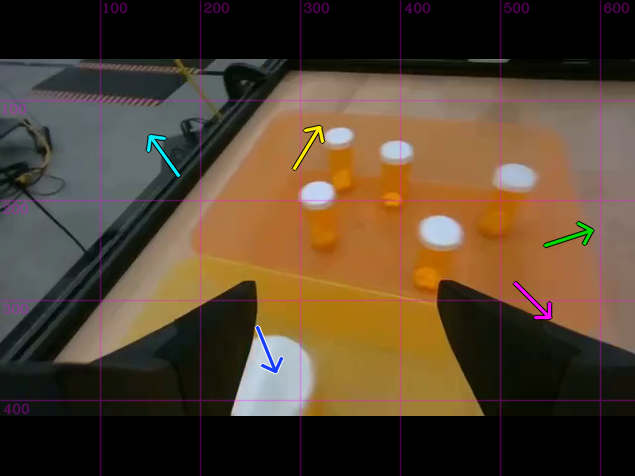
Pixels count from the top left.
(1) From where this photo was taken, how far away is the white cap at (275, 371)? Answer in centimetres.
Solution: 15.9 centimetres
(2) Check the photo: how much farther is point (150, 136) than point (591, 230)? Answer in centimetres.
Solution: 186.4 centimetres
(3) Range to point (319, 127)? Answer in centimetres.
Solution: 32.5 centimetres
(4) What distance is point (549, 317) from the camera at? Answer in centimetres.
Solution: 22.8 centimetres
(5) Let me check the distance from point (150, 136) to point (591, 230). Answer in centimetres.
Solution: 241.4 centimetres
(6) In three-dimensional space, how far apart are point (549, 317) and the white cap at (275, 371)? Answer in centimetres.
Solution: 19.9 centimetres
